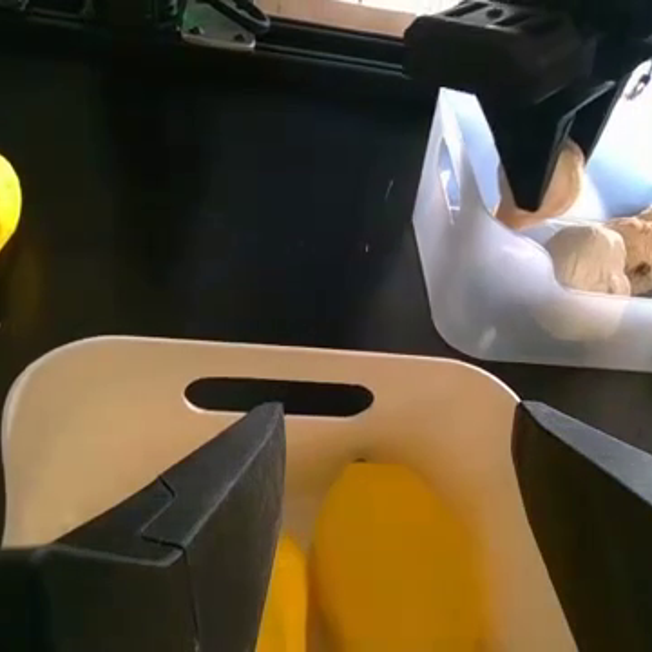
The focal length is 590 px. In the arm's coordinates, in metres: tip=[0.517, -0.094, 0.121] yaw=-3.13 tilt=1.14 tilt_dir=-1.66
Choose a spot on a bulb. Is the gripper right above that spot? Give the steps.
Bulb: at (565, 180)
Going straight down, the gripper lands at: (324, 594)
Offset right in the image ≈ 0.106 m
Offset up in the image ≈ 0.192 m
Image right, in the arm's axes = (cos(yaw), sin(yaw)) = (cos(-3.13), sin(-3.13)) = (-1.000, -0.012)
Image up, in the arm's axes = (-sin(yaw), cos(yaw)) = (0.012, -1.000)
Move = offset right × image right + offset up × image up = 0.106 × (-1.000, -0.012) + 0.192 × (0.012, -1.000) = (-0.104, -0.193) m
New position = tip + move = (0.517, -0.094) + (-0.104, -0.193) = (0.413, -0.287) m
Distance to move = √((-0.104)² + (-0.193)²) = 0.219 m
Lined up (within 0.02 m)? 0.219 ≥ 0.02, so no
